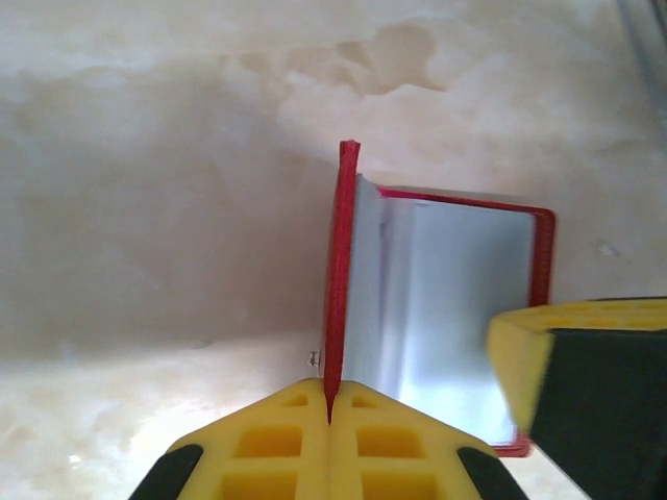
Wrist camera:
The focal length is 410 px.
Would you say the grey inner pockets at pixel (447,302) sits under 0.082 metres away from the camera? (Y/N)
N

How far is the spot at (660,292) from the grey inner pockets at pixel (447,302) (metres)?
0.116

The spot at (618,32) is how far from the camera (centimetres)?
18.1

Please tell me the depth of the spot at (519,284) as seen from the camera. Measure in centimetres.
17.1

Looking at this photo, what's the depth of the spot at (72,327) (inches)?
5.4

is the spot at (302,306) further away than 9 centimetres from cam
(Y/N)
Y

